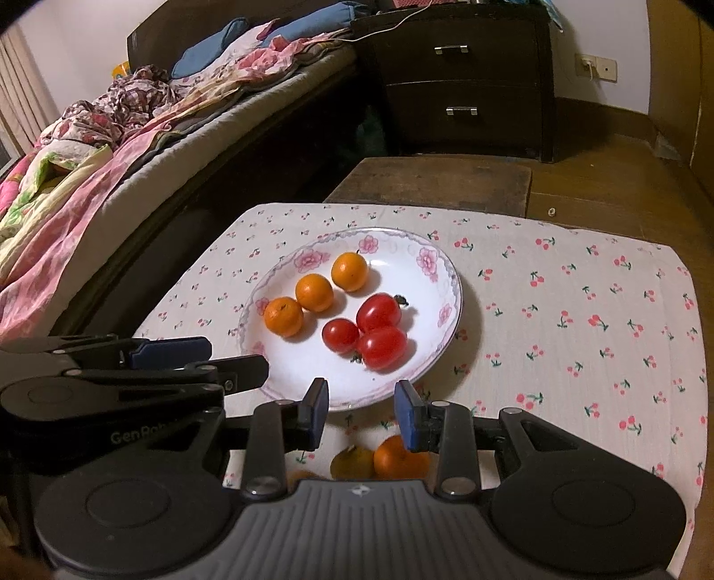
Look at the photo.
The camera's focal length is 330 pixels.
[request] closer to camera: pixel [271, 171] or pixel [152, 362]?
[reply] Pixel [152, 362].
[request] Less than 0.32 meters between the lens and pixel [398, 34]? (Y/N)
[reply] N.
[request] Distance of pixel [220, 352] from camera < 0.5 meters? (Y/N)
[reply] Y.
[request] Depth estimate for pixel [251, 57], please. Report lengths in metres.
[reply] 0.628 meters.
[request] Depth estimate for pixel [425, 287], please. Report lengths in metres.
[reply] 0.278 meters.
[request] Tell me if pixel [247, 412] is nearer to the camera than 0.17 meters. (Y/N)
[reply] N.
